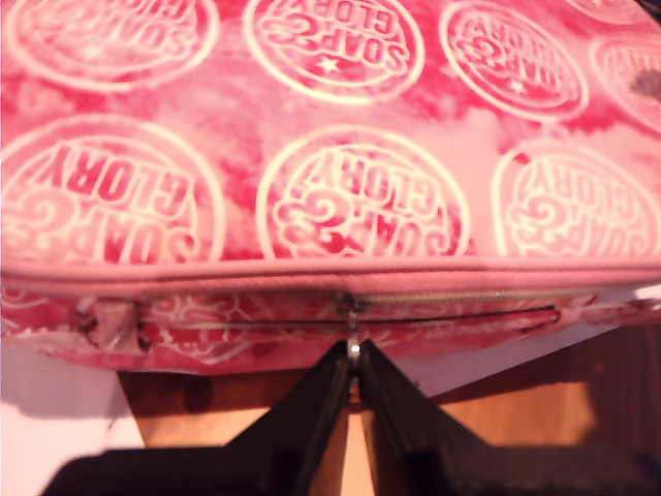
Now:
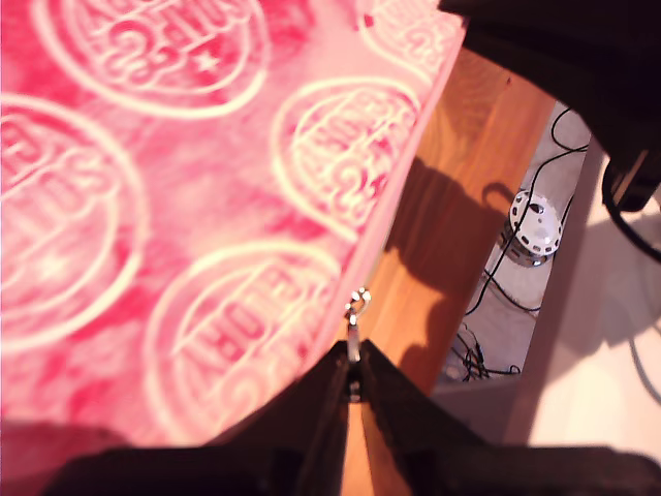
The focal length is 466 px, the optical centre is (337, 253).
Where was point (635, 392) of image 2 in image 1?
out of view
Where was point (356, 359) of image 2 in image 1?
on the gripper
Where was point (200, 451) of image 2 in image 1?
on the gripper
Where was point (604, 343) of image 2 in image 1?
out of view
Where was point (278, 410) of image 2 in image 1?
on the gripper
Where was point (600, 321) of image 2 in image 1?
out of view
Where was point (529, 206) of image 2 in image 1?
hidden
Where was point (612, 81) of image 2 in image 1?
out of view
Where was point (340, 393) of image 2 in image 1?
on the gripper
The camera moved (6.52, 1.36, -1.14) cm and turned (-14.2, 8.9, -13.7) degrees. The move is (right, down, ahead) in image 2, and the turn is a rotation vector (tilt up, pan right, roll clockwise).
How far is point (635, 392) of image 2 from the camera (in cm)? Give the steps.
In image 1: out of view, so can't triangulate
Depth by eye ≈ 30.0 cm
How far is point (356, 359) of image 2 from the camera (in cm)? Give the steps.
In image 1: it moves with the camera, so can't triangulate
Depth by eye ≈ 12.0 cm
